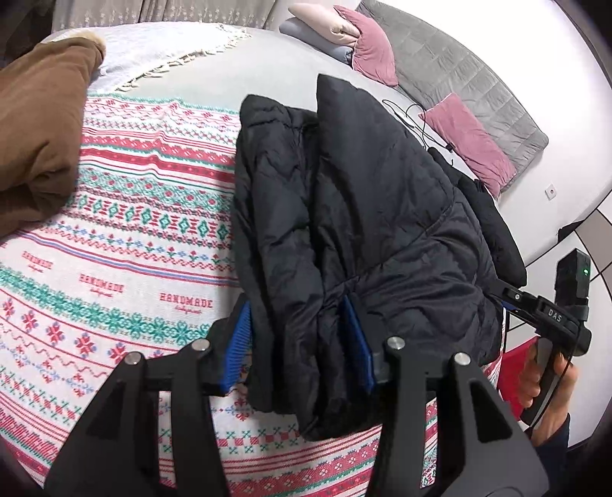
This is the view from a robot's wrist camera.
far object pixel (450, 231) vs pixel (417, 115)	Pixel (417, 115)
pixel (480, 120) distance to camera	41.2 inches
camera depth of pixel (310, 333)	4.4 inches
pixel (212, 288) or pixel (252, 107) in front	Pixel (212, 288)
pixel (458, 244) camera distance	6.7 inches
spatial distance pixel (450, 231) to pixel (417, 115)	51.7 inches
